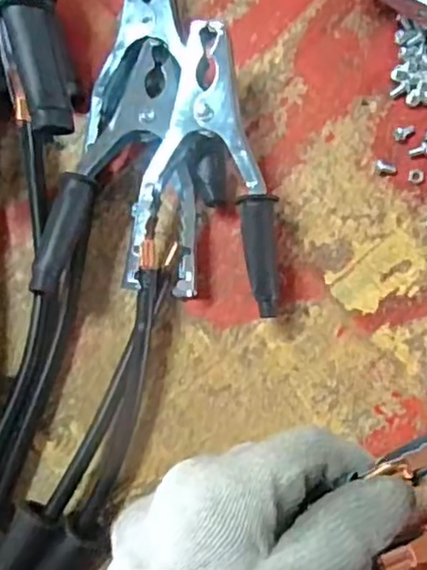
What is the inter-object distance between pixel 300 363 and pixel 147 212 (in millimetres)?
110

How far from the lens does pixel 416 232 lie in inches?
12.58

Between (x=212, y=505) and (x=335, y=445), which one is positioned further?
(x=335, y=445)

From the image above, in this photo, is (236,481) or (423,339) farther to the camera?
(423,339)

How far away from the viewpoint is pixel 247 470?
0.726ft

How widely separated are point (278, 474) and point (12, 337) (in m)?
0.19

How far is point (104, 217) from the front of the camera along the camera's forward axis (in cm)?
35.0

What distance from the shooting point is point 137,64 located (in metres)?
0.34

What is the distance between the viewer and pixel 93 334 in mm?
345

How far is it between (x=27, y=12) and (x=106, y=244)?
118mm

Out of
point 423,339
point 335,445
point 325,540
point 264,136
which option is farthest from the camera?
point 264,136

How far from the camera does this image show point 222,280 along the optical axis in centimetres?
33.6

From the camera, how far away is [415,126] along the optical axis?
32.3 centimetres

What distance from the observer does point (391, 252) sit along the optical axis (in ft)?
1.05

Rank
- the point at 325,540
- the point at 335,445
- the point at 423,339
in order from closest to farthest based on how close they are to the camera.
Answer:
the point at 325,540, the point at 335,445, the point at 423,339

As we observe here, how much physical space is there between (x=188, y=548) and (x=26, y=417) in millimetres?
154

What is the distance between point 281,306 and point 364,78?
0.14 metres

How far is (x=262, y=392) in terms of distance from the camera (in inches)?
12.72

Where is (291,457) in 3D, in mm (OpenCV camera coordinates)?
(29, 63, 225)

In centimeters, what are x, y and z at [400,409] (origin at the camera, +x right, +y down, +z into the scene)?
(9.6, 6.4, 30.7)

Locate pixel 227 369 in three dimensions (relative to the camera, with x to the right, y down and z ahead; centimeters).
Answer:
(0.8, 4.4, 32.8)

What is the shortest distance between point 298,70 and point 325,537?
24.7 cm

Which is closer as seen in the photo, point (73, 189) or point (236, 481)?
point (236, 481)
